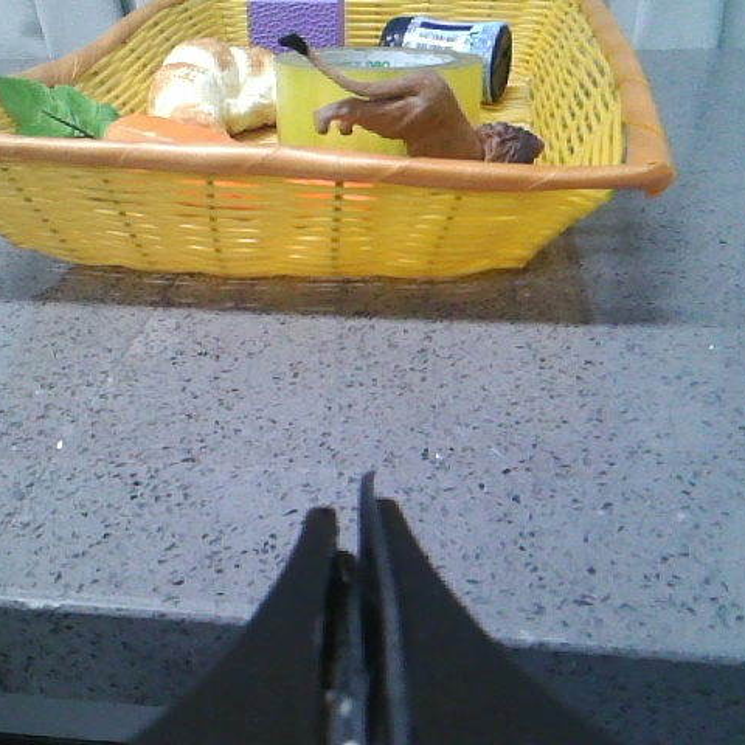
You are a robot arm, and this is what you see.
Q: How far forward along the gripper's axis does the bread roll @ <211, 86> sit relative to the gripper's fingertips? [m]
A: 0.369
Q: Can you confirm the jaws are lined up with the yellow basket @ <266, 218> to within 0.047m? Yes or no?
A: Yes.
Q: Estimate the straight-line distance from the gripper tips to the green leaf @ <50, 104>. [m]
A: 0.331
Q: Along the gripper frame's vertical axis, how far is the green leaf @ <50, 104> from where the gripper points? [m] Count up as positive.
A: 0.053
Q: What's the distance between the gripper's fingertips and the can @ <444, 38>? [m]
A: 0.437
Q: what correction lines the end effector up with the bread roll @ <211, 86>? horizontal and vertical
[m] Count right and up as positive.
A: (-0.079, 0.061)
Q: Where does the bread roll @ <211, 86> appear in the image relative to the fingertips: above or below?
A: Above.
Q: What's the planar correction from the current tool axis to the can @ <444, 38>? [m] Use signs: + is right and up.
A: (0.060, 0.088)
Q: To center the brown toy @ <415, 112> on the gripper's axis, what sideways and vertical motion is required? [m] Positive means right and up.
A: (0.026, 0.054)
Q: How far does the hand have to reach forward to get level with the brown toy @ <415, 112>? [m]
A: 0.227
